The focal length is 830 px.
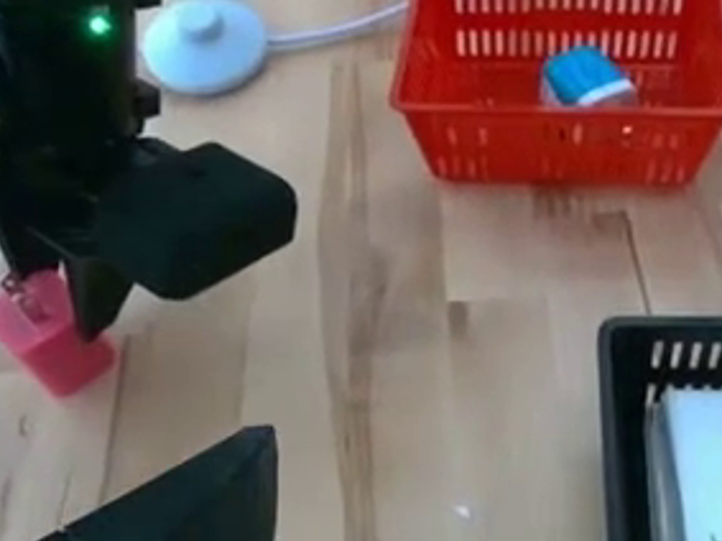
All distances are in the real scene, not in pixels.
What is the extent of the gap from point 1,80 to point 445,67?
0.804 ft

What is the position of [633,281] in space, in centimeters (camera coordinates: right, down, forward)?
(12.1, 0.5, 35.6)

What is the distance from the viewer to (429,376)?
1.132ft

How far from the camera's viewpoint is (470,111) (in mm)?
361

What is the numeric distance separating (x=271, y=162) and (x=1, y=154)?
186 mm

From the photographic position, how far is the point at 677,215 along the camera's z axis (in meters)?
0.376

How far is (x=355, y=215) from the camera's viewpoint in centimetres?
40.8

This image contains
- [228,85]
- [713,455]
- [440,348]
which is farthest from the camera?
[228,85]

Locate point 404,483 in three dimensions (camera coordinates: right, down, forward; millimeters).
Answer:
(17, 83, 316)

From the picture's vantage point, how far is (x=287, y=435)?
339 mm

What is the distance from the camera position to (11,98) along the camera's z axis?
258 millimetres

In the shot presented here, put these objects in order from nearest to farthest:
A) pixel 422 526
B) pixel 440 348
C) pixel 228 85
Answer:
1. pixel 422 526
2. pixel 440 348
3. pixel 228 85

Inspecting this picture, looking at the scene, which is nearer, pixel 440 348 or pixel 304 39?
pixel 440 348

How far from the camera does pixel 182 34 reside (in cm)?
47.6

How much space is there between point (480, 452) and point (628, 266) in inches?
4.42

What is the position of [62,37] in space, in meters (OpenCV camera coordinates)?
(-0.087, -0.068, 0.258)

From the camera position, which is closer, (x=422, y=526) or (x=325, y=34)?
(x=422, y=526)

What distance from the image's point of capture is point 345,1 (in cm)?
51.7

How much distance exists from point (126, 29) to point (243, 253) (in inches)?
3.06

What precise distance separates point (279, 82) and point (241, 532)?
41.1 centimetres

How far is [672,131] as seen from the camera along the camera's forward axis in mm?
350

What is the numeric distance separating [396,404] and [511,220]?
11.0 centimetres
